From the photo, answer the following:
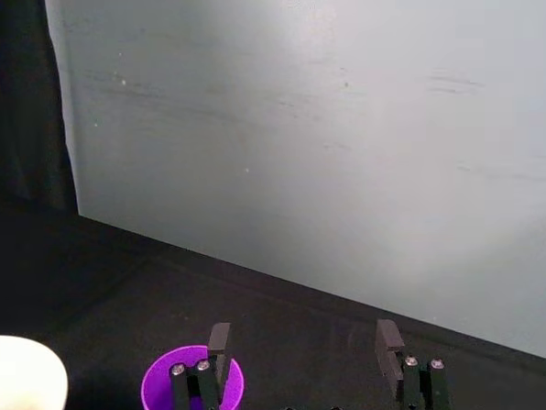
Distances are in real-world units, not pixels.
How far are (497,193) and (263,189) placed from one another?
448 millimetres

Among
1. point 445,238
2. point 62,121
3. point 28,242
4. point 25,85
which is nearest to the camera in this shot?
point 28,242

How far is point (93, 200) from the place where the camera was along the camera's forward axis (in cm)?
96.0

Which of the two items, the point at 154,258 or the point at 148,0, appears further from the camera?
the point at 148,0

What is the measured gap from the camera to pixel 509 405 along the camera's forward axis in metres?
0.34

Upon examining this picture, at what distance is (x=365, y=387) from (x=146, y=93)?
72.5 cm

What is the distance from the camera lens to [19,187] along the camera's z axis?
2.793ft

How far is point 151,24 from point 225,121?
0.831 ft

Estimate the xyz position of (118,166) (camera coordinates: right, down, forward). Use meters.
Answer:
(-0.381, -0.095, 0.892)

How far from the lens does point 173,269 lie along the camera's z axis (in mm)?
476

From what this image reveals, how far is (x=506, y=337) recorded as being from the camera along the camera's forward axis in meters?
0.72

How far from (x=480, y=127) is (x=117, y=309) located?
0.62 meters

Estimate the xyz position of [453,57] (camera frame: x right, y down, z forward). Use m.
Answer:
(0.299, -0.245, 0.587)

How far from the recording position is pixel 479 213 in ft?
2.15

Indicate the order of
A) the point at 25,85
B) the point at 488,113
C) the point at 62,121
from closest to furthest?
the point at 488,113, the point at 25,85, the point at 62,121

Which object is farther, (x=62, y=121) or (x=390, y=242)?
(x=62, y=121)

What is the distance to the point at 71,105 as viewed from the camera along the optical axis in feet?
2.88

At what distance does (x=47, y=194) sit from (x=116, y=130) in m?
0.24

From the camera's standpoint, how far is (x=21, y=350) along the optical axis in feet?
0.81

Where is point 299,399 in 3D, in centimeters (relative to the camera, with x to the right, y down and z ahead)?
(2.3, 17.4, 32.4)

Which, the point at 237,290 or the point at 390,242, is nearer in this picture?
the point at 237,290

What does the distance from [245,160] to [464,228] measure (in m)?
0.45

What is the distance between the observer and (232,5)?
2.233 ft
